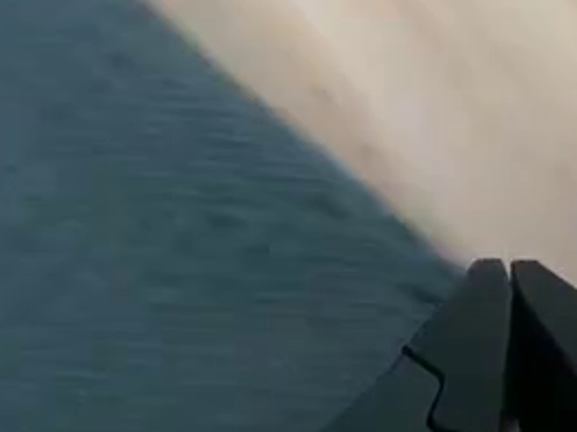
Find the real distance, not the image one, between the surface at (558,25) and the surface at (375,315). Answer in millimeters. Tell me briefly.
I get 69 mm.
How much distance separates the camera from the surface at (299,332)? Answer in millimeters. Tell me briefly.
Roughly 123 mm.
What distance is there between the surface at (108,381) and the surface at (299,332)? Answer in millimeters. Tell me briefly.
I'd say 31 mm.
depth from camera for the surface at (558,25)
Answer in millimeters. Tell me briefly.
The camera is 137 mm from the surface at (558,25).
